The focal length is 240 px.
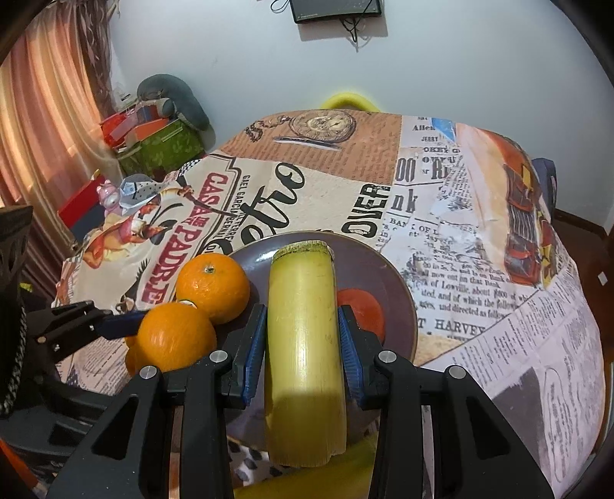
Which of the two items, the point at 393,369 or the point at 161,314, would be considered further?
the point at 161,314

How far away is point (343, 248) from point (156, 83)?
1.593 m

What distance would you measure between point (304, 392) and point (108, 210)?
991mm

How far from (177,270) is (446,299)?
11.07 inches

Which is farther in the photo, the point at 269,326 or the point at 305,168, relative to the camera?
the point at 305,168

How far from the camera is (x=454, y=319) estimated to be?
161 mm

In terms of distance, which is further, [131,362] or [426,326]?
[426,326]

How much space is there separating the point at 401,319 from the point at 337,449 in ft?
0.350

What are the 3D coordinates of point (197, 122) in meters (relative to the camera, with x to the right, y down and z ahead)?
(-0.645, -0.825, 1.216)

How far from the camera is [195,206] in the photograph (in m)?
0.343

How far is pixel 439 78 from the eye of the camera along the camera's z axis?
72.2cm

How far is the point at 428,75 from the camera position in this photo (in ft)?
2.407

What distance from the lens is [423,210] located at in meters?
0.272

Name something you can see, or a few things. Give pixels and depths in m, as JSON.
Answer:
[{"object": "held orange", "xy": [172, 337], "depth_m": 0.118}, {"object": "cushion", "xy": [176, 91], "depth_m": 1.033}, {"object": "plate orange", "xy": [213, 288], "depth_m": 0.168}, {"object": "thick yellow-green cut stalk", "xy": [303, 337], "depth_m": 0.094}, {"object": "red fruit", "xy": [363, 306], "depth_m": 0.140}]

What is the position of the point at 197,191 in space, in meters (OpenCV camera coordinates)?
(-0.169, -0.103, 0.353)

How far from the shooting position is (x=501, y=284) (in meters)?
0.165

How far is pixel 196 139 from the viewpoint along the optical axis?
1.359 m

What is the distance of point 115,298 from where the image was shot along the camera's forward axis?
23.5 cm
